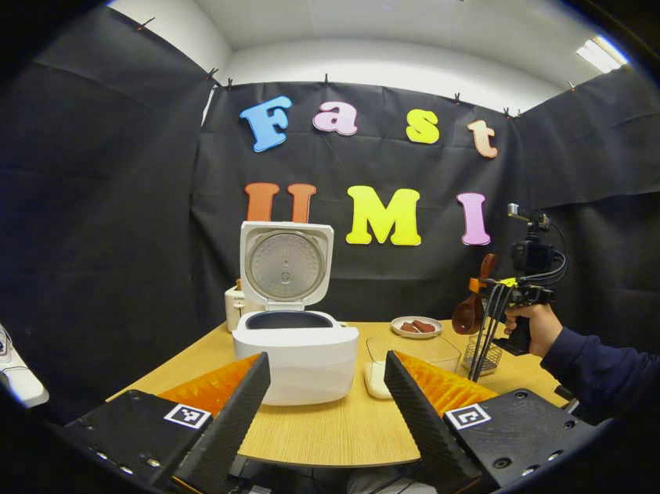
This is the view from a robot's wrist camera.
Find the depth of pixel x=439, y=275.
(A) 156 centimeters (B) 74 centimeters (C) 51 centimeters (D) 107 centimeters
D
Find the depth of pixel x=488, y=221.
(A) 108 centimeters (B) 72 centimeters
A
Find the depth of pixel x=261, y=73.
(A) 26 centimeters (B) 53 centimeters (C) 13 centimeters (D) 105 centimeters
D
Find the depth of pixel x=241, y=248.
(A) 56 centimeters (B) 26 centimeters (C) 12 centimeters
A
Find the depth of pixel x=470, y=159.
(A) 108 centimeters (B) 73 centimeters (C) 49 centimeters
A
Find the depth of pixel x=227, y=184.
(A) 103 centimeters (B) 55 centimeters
A
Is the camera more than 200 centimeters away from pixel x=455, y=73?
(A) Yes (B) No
B
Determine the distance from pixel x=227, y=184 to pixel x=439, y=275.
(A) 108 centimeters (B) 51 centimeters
A
